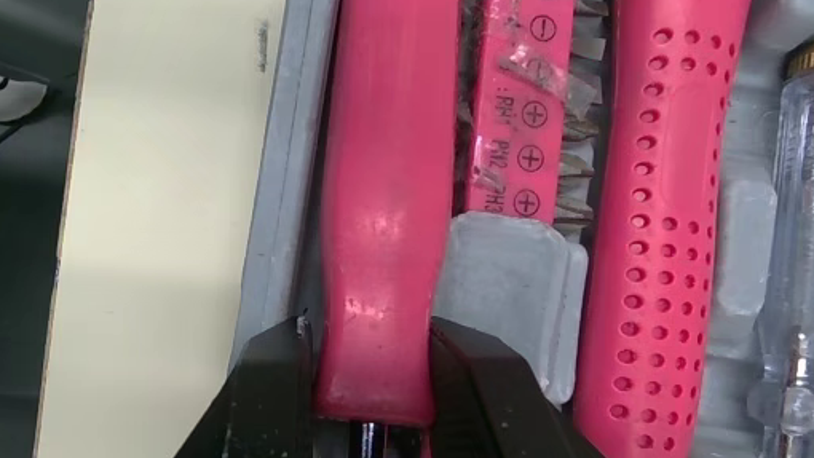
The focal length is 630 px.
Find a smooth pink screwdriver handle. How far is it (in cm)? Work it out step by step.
Position in the image: (387, 201)
Edges: (326, 164), (452, 172)
Span in the image = sqrt((452 - 326)^2 + (172 - 164)^2) = 126 px
True span ≈ 2.0 cm
Depth = focal length * true span / span in the image = 630 * 2.0 / 126 = 10.0 cm
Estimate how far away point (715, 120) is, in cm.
10.7
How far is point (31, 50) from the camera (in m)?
0.275
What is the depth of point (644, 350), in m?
0.105
